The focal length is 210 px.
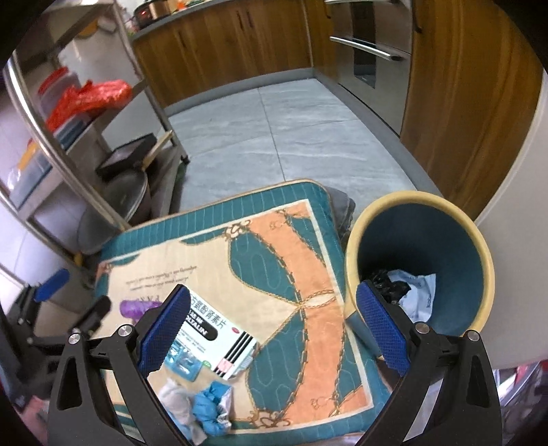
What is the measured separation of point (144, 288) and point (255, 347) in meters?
0.232

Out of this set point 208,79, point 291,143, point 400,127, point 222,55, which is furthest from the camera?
point 208,79

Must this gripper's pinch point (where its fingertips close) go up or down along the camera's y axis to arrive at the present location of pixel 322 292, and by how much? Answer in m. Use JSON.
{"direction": "down", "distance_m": 0.050}

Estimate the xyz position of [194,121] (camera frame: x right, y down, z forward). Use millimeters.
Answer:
(-520, -682, 1182)

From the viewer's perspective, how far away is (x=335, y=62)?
2.811 ft

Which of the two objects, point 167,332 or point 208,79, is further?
point 208,79

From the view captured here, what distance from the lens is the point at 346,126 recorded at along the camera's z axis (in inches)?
33.85

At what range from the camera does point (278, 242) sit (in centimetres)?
32.2

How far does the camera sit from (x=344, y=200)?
1.417 feet

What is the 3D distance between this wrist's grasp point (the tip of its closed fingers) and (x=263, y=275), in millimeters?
174

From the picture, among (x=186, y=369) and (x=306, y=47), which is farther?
(x=306, y=47)

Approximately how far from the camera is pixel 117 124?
781mm

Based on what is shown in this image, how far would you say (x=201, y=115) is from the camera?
3.996 ft

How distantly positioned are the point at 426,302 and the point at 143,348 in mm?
466

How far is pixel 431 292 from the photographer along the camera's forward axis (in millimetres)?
328

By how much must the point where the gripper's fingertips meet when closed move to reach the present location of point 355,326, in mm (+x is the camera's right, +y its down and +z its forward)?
(95, 80, 86)

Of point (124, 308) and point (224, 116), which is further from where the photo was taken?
point (224, 116)

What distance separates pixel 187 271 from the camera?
12.81 inches

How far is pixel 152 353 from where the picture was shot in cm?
6.2

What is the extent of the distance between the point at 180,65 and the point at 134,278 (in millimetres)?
1468

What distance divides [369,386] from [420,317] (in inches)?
9.25

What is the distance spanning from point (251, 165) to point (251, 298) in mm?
622

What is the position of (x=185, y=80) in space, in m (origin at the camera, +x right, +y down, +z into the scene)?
(-0.645, -1.060, 1.154)

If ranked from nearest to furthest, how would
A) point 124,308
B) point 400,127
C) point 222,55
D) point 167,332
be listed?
point 167,332 < point 124,308 < point 400,127 < point 222,55

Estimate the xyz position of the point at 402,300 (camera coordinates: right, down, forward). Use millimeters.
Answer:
(273, 155, 368)

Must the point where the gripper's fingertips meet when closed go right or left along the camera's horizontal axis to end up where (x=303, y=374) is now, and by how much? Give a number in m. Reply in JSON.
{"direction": "right", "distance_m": 0.035}

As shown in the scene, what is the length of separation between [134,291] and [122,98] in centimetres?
49.1
